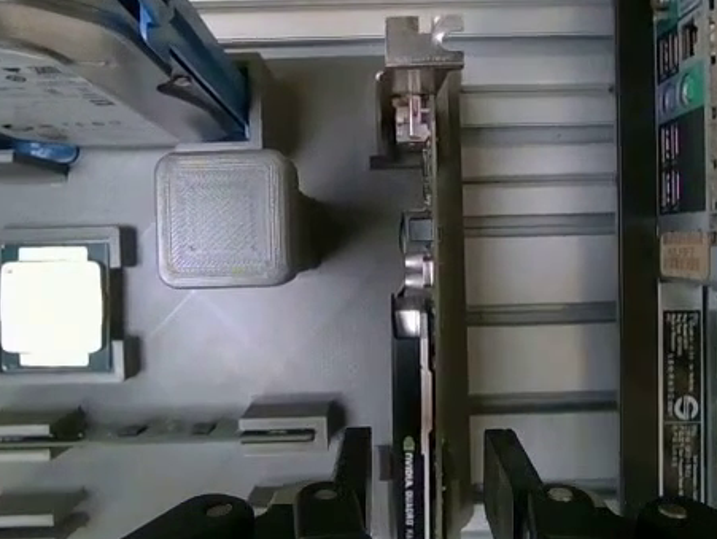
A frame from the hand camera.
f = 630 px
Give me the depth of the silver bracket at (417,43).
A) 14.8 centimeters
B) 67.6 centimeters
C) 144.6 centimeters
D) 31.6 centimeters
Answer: A
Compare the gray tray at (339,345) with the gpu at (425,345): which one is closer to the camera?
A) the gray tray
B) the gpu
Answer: B
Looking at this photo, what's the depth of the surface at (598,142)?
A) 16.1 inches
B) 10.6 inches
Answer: B
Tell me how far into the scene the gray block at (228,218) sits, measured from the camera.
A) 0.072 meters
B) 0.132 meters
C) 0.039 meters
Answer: B
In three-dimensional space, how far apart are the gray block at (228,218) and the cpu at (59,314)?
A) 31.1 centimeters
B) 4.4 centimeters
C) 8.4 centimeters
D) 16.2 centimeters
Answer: D
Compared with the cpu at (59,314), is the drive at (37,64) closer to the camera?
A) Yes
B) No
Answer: A
